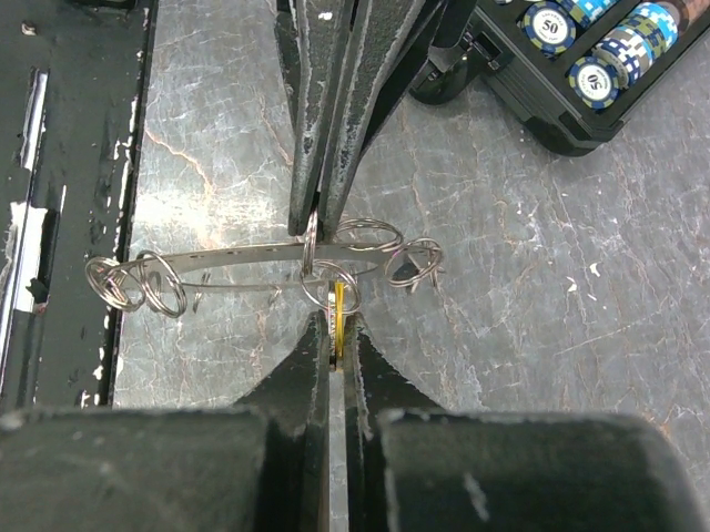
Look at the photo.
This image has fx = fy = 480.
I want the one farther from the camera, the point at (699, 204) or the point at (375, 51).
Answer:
The point at (699, 204)
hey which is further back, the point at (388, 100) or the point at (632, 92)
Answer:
The point at (632, 92)
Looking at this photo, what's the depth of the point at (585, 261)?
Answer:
38.2cm
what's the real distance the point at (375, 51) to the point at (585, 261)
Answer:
32.8cm
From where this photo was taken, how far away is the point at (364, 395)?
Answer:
8.4cm
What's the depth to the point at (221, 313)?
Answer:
32.7cm
